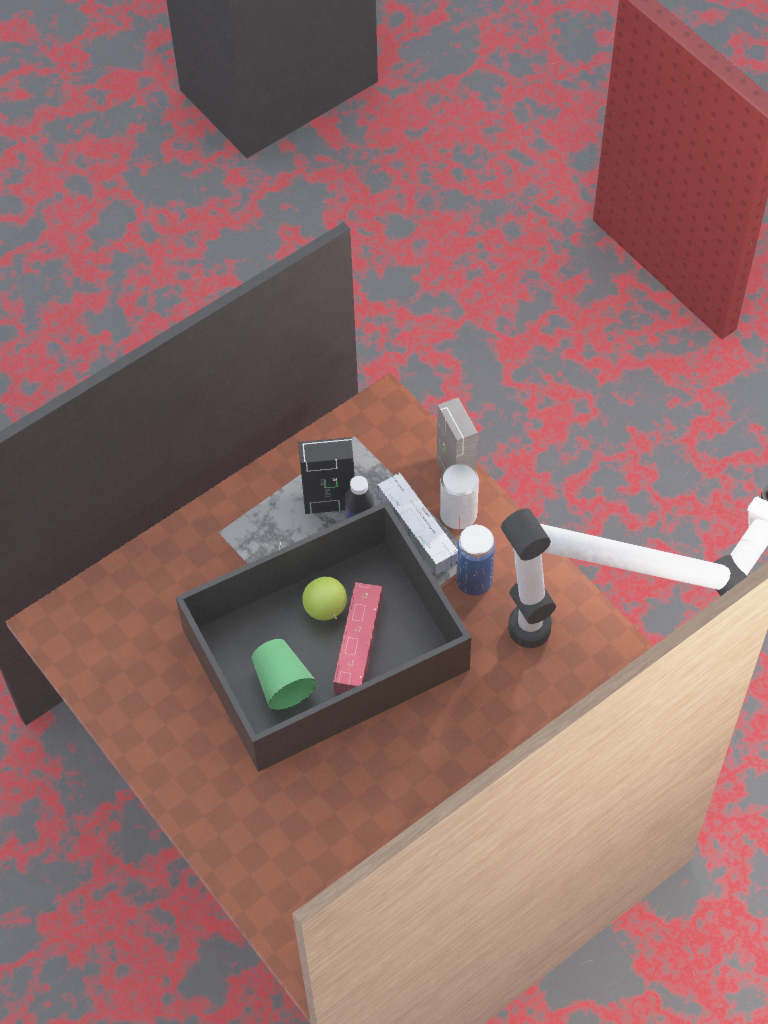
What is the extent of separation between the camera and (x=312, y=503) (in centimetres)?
342.1

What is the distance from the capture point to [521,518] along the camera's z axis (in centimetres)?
300.5

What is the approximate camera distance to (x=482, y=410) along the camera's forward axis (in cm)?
432.2

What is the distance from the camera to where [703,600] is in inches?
160.04

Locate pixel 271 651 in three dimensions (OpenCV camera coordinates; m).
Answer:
(-0.188, 0.233, 3.218)

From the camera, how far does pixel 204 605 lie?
10.767 ft

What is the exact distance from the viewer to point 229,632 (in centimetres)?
332.7

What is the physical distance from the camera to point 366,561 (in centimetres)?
339.5

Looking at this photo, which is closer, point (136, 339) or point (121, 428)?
point (121, 428)

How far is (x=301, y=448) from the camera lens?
3319mm

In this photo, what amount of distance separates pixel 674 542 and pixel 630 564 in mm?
1040

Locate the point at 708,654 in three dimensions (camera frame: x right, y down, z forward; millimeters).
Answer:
(475, 209, 2824)

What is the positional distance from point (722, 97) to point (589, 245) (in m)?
0.738

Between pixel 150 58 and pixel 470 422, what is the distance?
199.5 cm

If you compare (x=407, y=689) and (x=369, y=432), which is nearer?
(x=407, y=689)

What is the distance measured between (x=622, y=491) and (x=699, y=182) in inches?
26.85

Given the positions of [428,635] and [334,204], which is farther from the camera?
[334,204]

